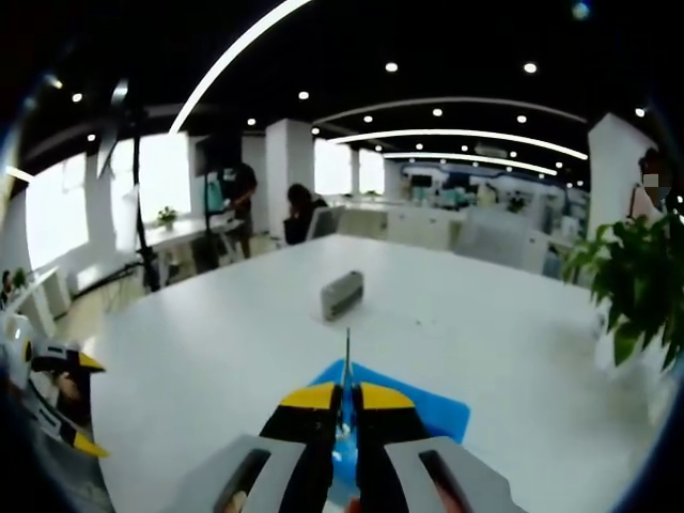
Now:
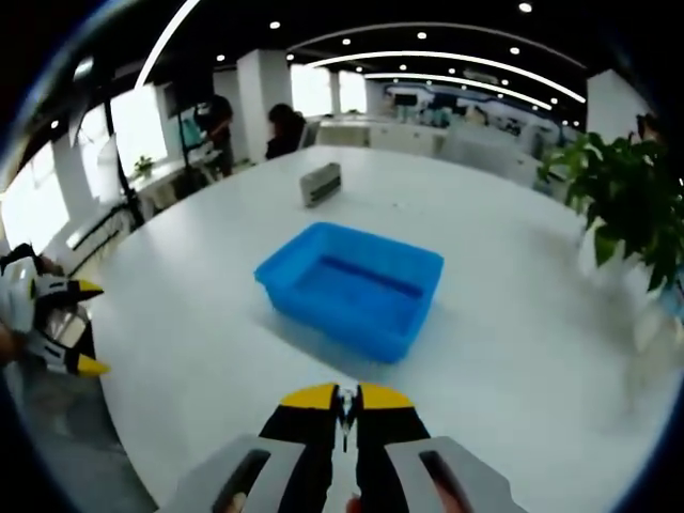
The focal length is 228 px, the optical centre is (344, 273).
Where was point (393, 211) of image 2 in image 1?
[416, 327]
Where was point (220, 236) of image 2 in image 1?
[234, 337]
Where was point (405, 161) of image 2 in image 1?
[425, 259]
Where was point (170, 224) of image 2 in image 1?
[185, 300]
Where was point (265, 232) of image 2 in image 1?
[282, 343]
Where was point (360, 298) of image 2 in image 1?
hidden
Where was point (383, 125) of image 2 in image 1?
[400, 209]
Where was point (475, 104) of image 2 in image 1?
[486, 181]
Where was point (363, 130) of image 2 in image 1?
[381, 215]
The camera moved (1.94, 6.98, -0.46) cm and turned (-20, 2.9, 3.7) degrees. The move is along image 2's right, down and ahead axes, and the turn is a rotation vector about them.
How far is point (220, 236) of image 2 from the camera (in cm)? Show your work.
Same point in image 1: (234, 337)
Lens distortion: too large to triangulate
Estimated depth: about 39.0 cm
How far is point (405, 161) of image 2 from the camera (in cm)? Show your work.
Same point in image 1: (425, 259)
Lens distortion: too large to triangulate
Estimated depth: about 73.7 cm
